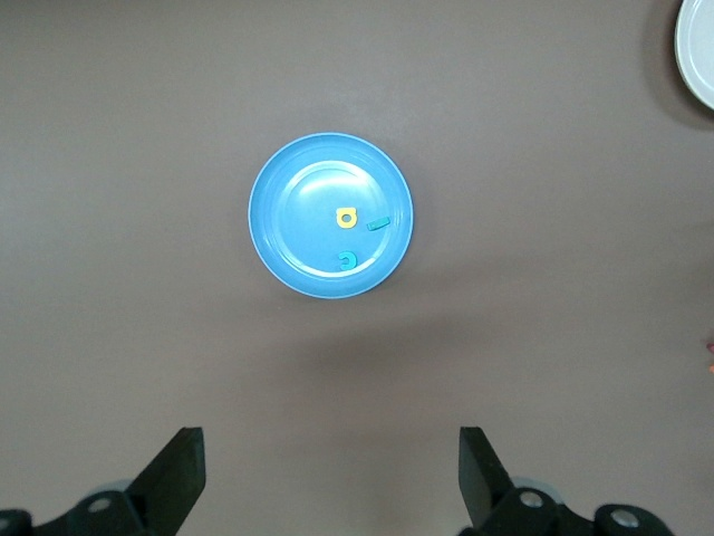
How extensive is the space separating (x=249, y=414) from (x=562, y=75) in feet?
1.918

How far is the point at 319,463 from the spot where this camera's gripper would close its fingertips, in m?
0.485

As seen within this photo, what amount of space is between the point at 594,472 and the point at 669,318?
23.5 centimetres

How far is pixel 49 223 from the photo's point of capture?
21.61 inches

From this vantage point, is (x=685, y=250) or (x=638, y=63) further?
(x=685, y=250)

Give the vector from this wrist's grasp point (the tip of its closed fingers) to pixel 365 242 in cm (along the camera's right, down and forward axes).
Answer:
(1.6, -10.0, 37.5)

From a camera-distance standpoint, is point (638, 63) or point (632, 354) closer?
point (638, 63)

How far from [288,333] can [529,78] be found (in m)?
0.430

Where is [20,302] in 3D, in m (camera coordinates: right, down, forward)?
(-0.451, 0.039, 0.568)

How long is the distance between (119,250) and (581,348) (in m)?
0.614

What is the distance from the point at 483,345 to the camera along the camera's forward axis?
56.6cm

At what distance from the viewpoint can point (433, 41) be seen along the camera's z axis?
501 mm

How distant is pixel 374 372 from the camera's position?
0.575 meters

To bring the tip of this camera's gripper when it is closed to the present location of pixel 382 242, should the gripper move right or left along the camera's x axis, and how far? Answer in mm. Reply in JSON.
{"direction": "right", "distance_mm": 37}

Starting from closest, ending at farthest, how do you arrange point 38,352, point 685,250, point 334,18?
1. point 334,18
2. point 685,250
3. point 38,352

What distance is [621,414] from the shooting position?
57.9 centimetres

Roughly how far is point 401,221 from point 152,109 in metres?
0.331

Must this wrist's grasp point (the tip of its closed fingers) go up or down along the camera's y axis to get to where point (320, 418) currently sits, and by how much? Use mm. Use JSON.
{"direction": "down", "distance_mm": 136}

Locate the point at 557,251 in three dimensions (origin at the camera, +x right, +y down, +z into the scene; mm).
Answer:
(248, -27, 542)

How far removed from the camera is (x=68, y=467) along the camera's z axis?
0.612 metres

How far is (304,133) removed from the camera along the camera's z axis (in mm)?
523

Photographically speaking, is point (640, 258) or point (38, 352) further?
point (38, 352)

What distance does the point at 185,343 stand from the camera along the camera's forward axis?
0.574 meters

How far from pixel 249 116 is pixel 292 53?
0.295ft

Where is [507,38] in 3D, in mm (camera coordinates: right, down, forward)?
(170, -272, 498)

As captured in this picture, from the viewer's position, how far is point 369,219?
21.04 inches

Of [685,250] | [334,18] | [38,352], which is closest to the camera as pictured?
[334,18]
